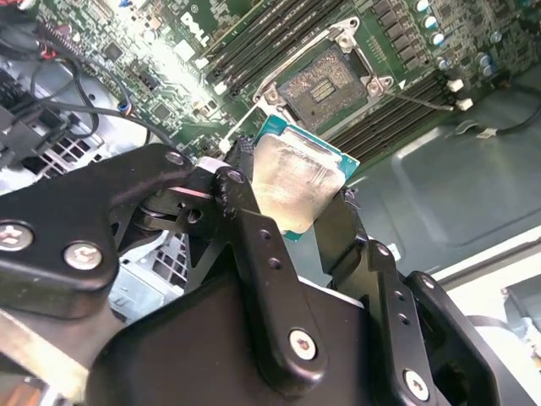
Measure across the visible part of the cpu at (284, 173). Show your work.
Physical size: about 4.1 cm
Opposite edges: (253, 154), (328, 202)
Size in pixels = sqrt((328 - 253)^2 + (202 - 154)^2) = 89 px
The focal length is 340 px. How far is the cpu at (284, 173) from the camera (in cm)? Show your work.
Depth = focal length * physical size / size in pixels = 340 * 4.1 / 89 = 15.7 cm
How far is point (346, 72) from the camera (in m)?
0.27
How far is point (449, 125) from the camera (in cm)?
29.5
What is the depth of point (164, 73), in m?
0.28
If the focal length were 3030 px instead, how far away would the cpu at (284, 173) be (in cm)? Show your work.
Depth = focal length * physical size / size in pixels = 3030 * 4.1 / 89 = 139.6 cm
